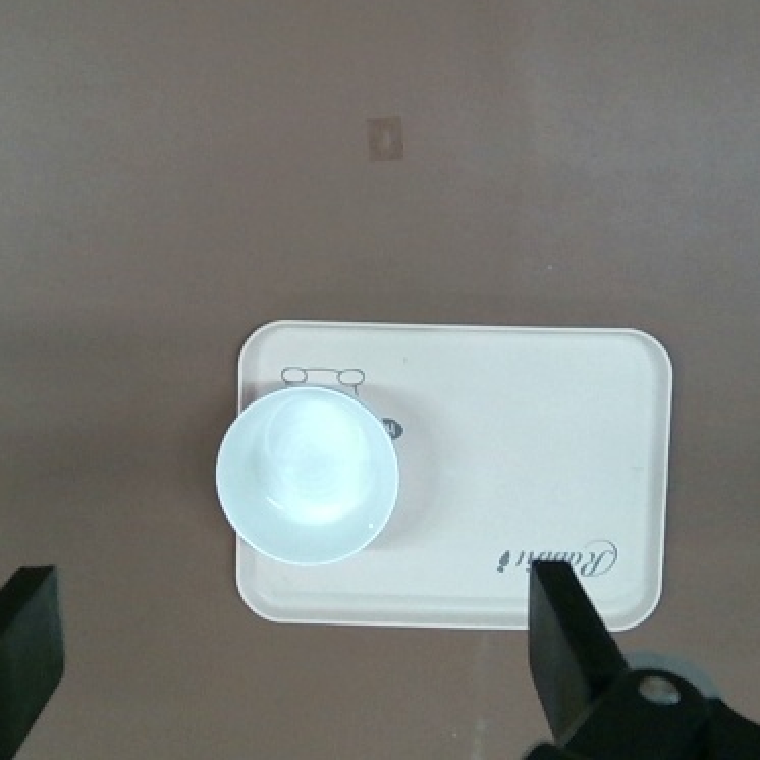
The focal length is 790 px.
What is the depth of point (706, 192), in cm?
55.4
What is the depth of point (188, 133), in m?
0.558
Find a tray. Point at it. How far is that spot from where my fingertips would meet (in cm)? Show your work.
Where the fingertips would meet: at (299, 578), depth ≈ 16.4 cm
Tray: at (530, 432), depth ≈ 56.4 cm
Ahead = object depth − fingertip depth = 56.4 − 16.4 = 40.0 cm
Right of the fingertips ≈ 14.0 cm
Down from the fingertips ≈ 4.7 cm
Distance = √(ahead² + right² + down²) = √(40.0² + 14.0² + 4.7²) = 42.6 cm
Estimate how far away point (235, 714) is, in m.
0.582
